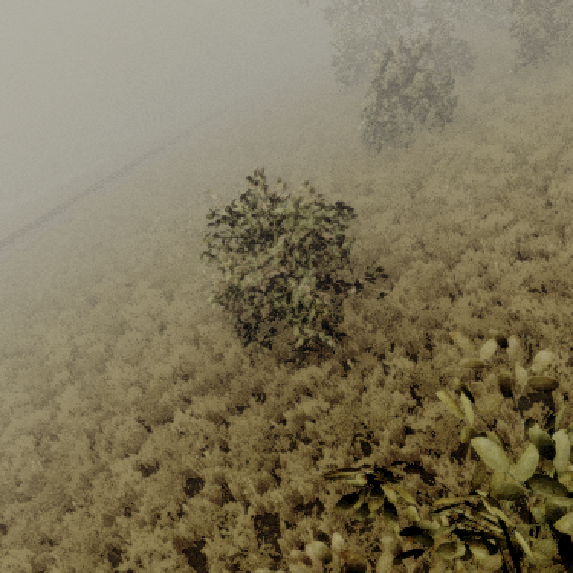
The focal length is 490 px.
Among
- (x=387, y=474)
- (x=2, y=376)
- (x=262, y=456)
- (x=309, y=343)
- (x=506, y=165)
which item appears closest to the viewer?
(x=387, y=474)

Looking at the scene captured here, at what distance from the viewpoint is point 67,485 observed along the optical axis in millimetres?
7387

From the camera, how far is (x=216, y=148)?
3304 centimetres

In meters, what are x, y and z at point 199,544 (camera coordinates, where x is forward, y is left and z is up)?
(6.09, 1.09, -3.27)

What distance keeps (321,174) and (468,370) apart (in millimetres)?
12062

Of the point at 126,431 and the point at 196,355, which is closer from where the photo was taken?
the point at 126,431

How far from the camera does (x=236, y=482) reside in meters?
6.24

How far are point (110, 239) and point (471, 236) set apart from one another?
16664 mm

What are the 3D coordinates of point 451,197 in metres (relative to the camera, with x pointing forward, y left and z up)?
(11.03, -3.75, 1.99)

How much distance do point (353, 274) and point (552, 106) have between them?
28.2 ft

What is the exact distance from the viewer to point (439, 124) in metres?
16.1

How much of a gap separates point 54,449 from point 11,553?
2.47 metres

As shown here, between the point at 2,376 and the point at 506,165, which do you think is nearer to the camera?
the point at 506,165

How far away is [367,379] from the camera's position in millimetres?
6892

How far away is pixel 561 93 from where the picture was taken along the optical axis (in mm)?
14302

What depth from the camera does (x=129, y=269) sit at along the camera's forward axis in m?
17.2

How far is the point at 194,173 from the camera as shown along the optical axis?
26.9 meters

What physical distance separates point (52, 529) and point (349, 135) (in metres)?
17.4

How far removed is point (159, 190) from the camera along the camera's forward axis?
88.3ft

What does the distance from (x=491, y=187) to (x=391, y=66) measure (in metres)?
6.94

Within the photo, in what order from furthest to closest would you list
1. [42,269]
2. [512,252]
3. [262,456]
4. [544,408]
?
[42,269], [512,252], [262,456], [544,408]
